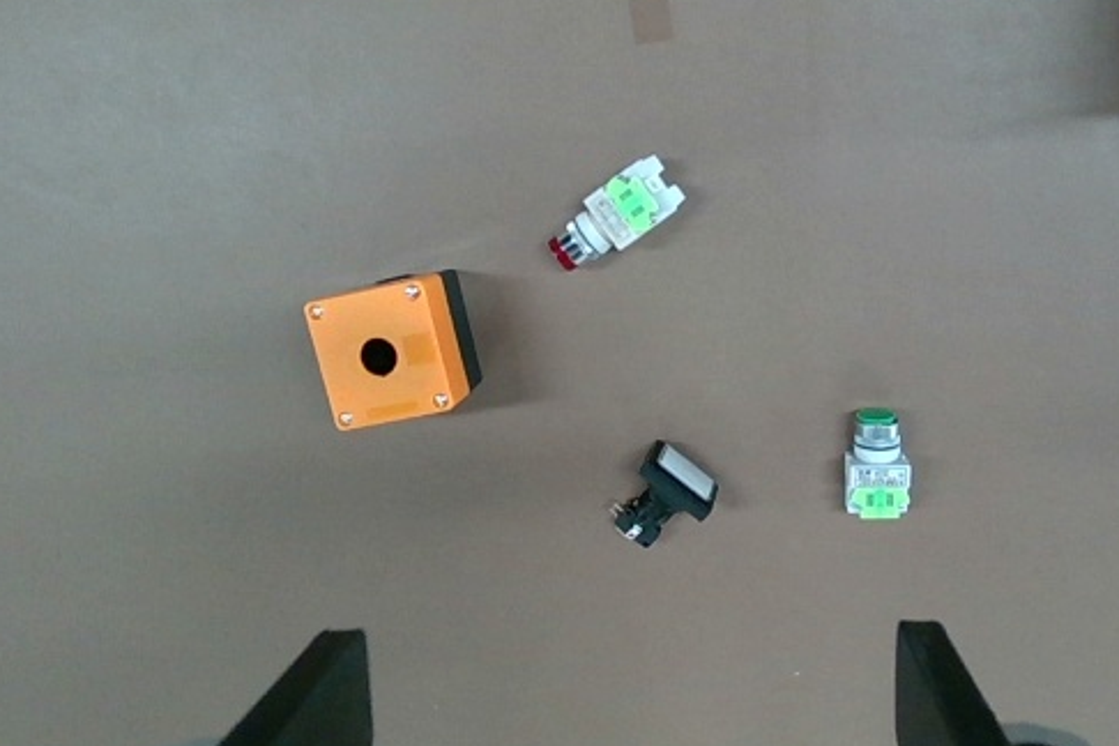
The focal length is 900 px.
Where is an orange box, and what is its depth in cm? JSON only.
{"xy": [394, 341], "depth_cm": 49.9}
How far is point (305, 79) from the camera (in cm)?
54.2
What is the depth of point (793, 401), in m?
0.567
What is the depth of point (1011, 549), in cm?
57.8
